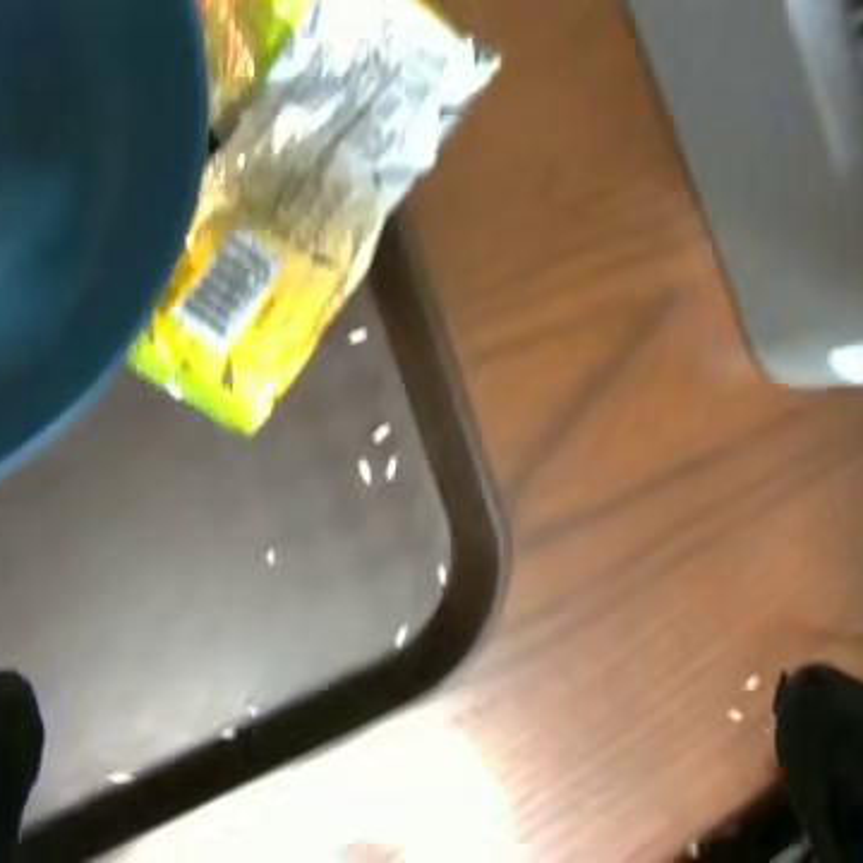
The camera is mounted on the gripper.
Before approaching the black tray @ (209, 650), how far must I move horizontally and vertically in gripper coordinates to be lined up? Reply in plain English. The gripper should go 6.0 cm left and 9.0 cm down.
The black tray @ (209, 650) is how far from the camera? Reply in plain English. Somewhere near 23.4 cm.
